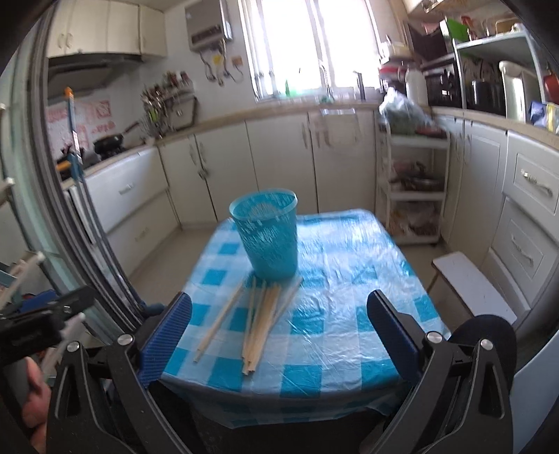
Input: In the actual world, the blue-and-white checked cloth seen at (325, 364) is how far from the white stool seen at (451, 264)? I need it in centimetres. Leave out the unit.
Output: 68.5
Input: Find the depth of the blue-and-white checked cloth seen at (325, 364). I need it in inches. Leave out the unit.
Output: 10.1
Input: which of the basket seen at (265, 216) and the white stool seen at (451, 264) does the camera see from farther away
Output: white stool
